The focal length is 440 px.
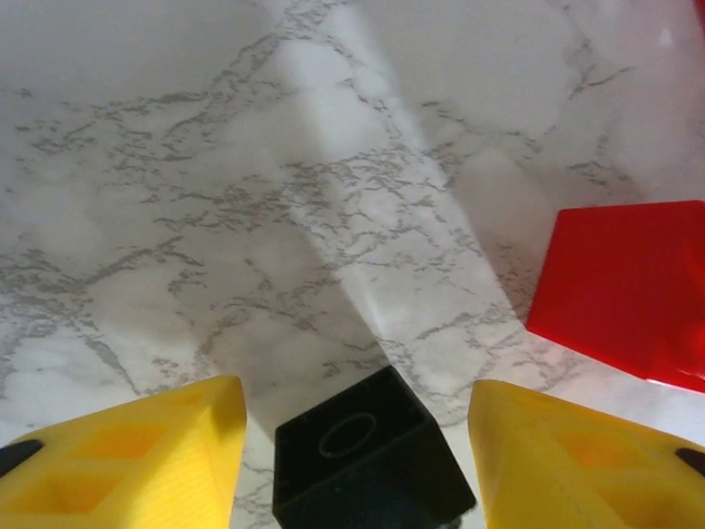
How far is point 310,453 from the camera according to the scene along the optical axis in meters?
0.084

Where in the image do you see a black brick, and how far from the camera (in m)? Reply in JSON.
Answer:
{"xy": [371, 459], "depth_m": 0.074}

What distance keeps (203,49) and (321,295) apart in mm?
59

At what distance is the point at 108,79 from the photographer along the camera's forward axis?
9.0 centimetres

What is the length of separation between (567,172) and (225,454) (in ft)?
0.331

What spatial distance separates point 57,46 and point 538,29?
10.7 centimetres

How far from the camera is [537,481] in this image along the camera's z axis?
6.1 centimetres

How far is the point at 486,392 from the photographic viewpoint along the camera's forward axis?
0.275 ft

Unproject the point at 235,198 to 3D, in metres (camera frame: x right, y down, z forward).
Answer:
(-0.026, -0.015, 0.096)

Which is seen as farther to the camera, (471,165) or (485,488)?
(471,165)

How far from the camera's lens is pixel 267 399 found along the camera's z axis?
0.101 metres

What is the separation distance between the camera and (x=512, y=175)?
4.17 inches

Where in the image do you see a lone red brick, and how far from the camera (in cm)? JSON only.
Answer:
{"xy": [627, 287], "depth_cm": 8.1}

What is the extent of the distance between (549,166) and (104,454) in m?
0.111

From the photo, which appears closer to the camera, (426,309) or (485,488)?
(485,488)

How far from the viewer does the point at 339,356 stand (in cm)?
10.3

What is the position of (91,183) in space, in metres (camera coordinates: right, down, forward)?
(-0.055, -0.017, 0.092)

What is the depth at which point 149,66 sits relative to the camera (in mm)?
91
